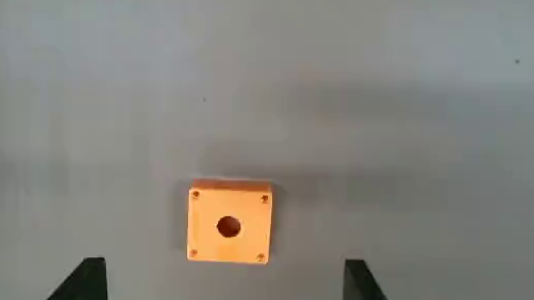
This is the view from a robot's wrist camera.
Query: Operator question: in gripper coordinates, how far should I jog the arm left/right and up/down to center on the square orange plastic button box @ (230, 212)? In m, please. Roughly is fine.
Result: 0.01 meters left, 0.05 meters down
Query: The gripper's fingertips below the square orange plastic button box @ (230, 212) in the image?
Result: Yes
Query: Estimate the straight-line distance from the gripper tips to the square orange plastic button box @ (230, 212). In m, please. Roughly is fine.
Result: Approx. 0.22 meters
